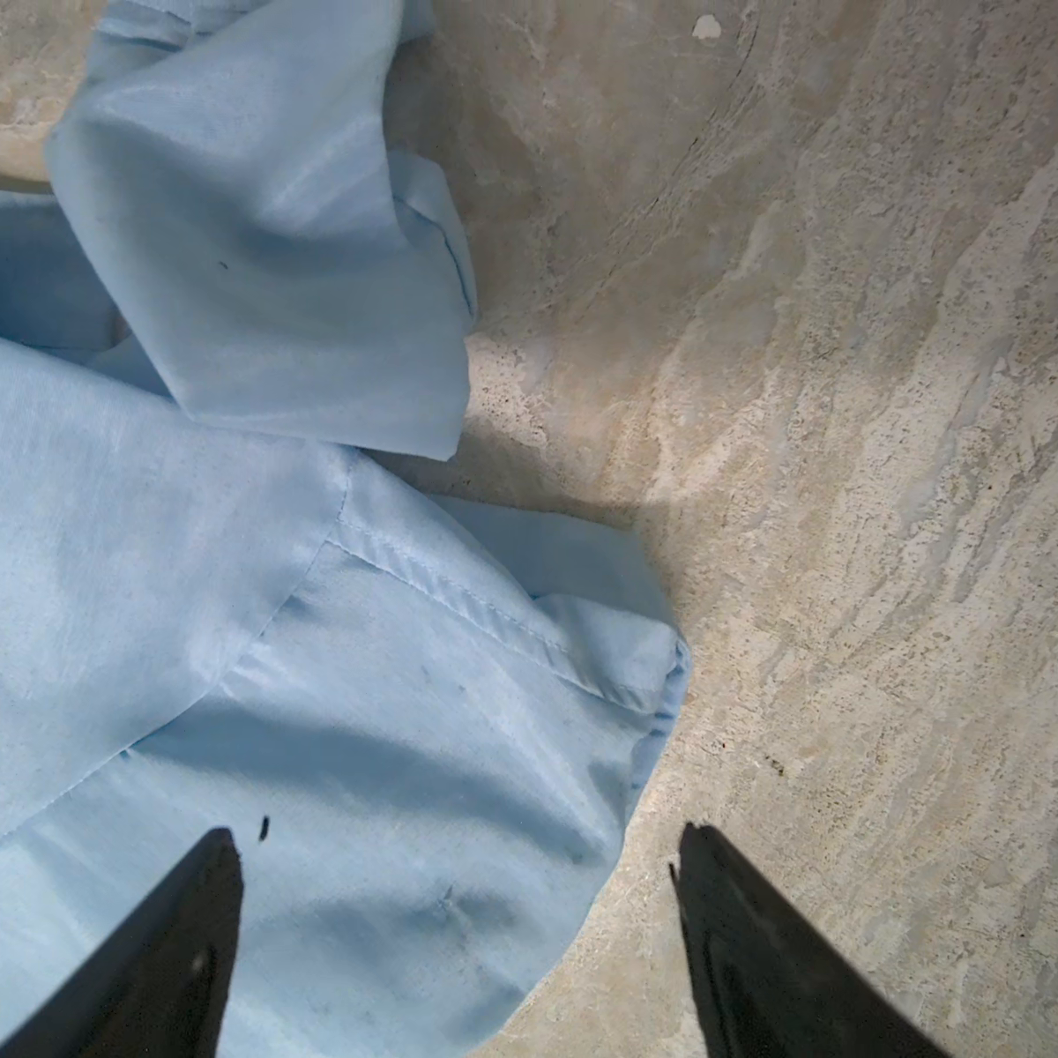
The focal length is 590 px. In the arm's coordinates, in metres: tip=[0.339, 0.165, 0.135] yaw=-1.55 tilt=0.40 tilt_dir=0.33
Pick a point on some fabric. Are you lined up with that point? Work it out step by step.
Fabric: pixel (54, 538)
Where the gripper would land: (484, 683)
Gap right in the picture: about -0.110 m
Gap up in the picture: about 0.041 m
Picture right, in the arm's axes = (cos(yaw), sin(yaw)) = (cos(-1.55), sin(-1.55)) = (0.021, -1.000)
Picture up, in the arm's axes = (-sin(yaw), cos(yaw)) = (1.000, 0.021)
Move = gap right * picture right + gap up * picture up = -0.110 * (0.021, -1.000) + 0.041 * (1.000, 0.021) = (0.039, 0.111) m
Goal = tip + move = (0.339, 0.165) + (0.039, 0.111) = (0.378, 0.276) m
Distance to move = sqrt(0.039^2 + 0.111^2) = 0.118 m
Lined up (within 0.02 m)? 0.118 >= 0.02, so no
